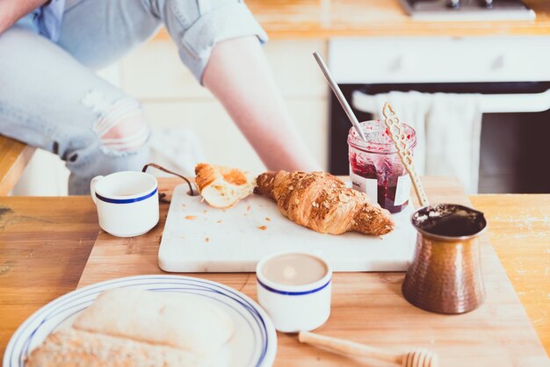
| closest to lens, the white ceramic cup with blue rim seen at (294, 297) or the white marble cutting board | the white ceramic cup with blue rim |
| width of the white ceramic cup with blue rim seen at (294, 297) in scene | 7.4 cm |
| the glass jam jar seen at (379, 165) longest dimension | 10.0 cm |
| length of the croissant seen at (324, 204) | 14.8 cm |
